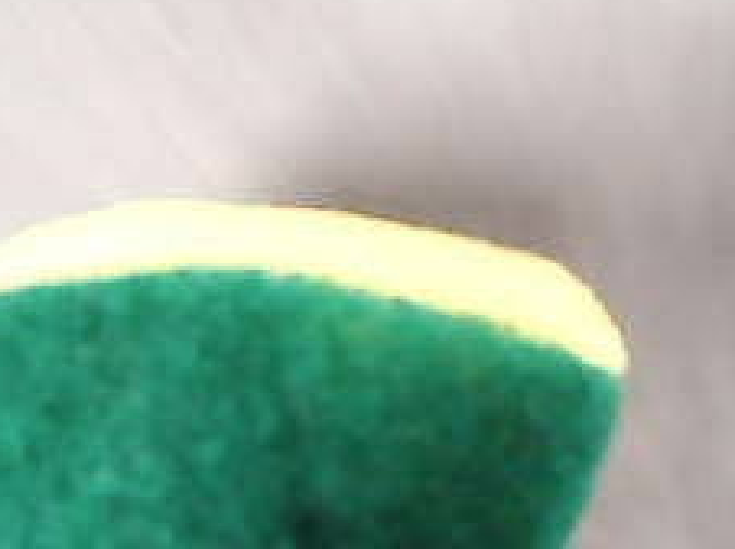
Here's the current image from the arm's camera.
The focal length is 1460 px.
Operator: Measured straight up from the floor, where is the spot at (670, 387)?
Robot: Its height is 0.000 m.
